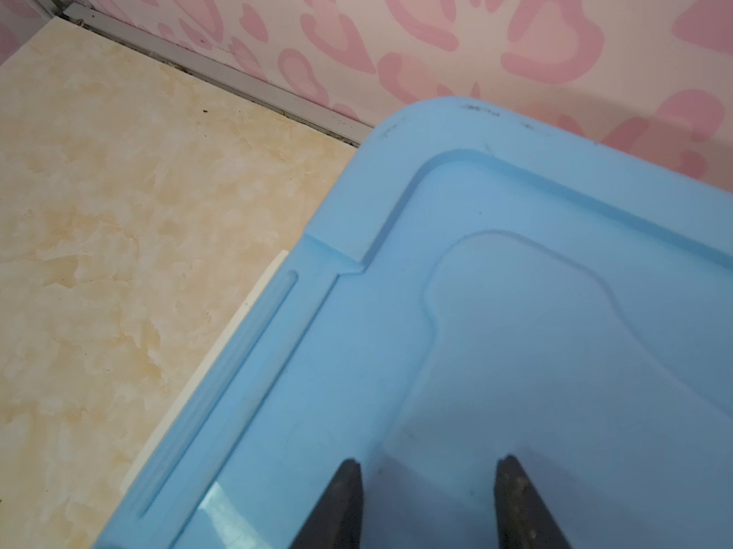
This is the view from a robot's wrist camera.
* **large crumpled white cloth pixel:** not in this picture
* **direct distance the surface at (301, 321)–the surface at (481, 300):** 2.2 inches
